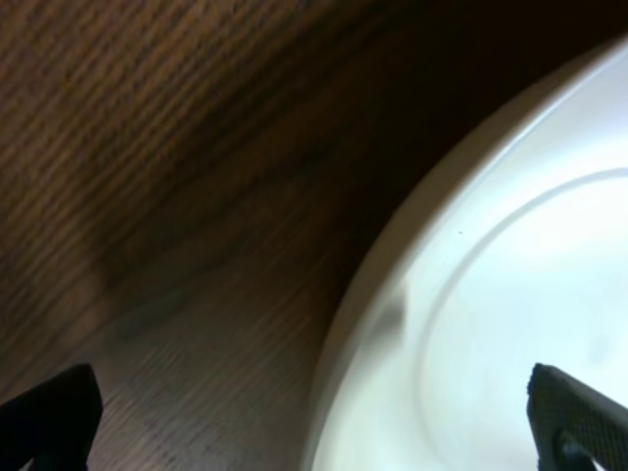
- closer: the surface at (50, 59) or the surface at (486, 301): The surface at (50, 59)
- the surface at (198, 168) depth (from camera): 10 centimeters
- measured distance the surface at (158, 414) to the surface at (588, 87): 14 centimeters
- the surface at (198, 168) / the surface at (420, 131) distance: 6 centimeters
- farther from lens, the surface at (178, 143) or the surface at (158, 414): The surface at (158, 414)
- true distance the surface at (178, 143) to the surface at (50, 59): 3 centimeters
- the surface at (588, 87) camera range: 10 centimeters
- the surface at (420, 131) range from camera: 11 centimeters
